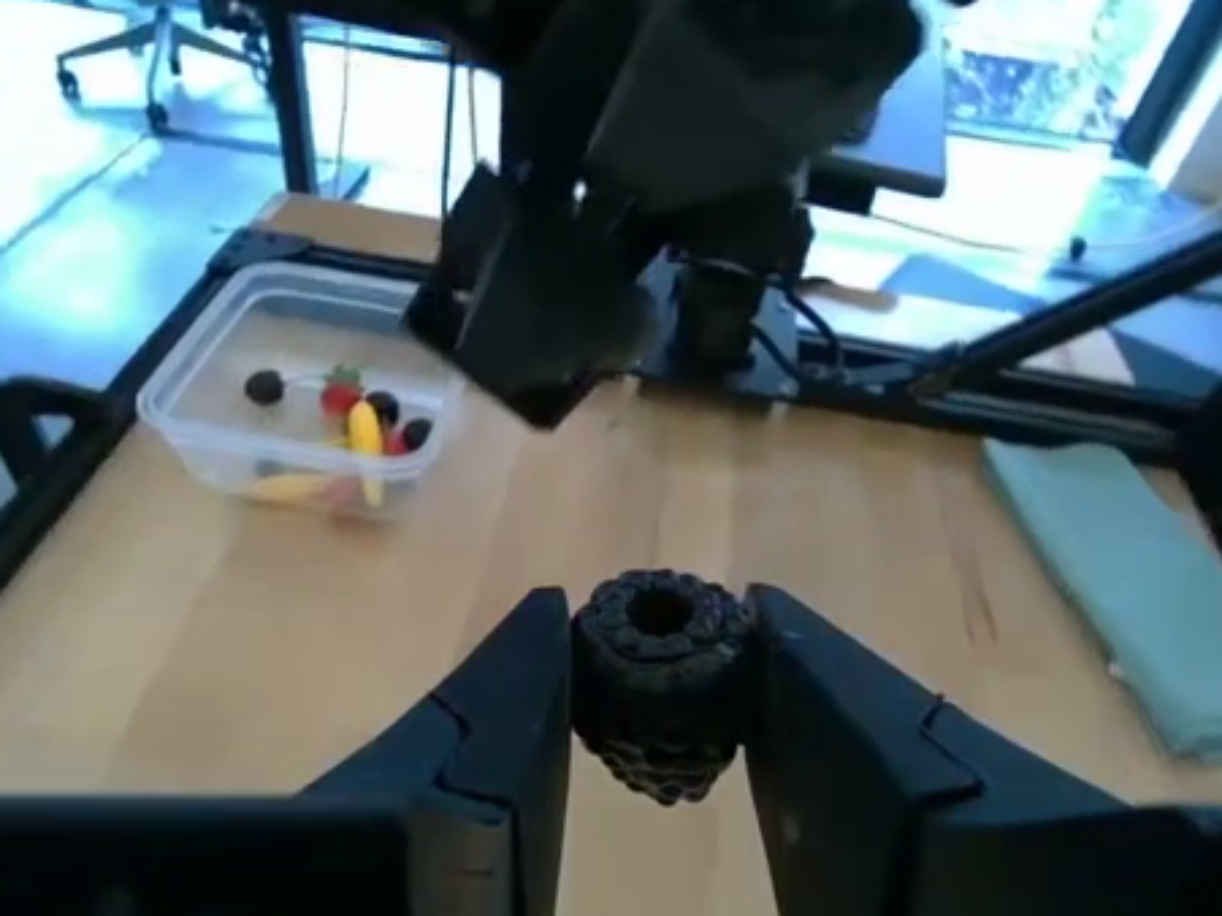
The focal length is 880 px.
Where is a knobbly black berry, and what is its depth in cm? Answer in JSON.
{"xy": [654, 684], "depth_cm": 9.6}
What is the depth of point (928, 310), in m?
0.734
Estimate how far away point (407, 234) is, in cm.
74.8
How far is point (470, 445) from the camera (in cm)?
57.7
